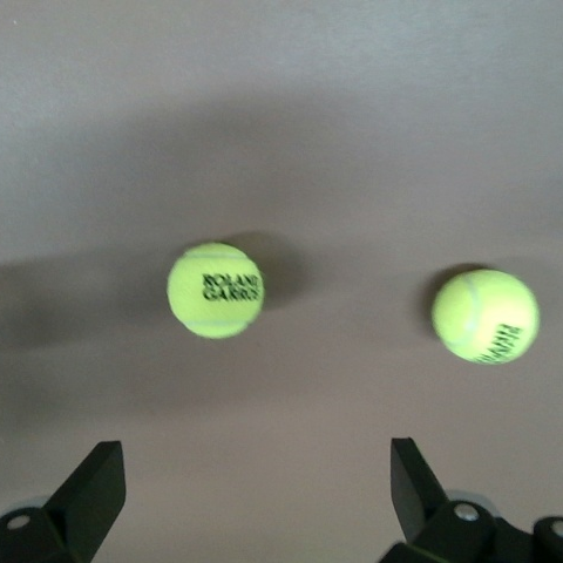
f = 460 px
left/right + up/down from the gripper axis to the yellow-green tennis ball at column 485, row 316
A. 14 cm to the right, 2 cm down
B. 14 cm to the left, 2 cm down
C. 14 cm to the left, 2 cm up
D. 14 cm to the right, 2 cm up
D. 14 cm to the right, 2 cm up
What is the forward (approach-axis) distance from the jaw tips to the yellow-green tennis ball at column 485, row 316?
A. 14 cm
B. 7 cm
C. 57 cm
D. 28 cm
A. 14 cm
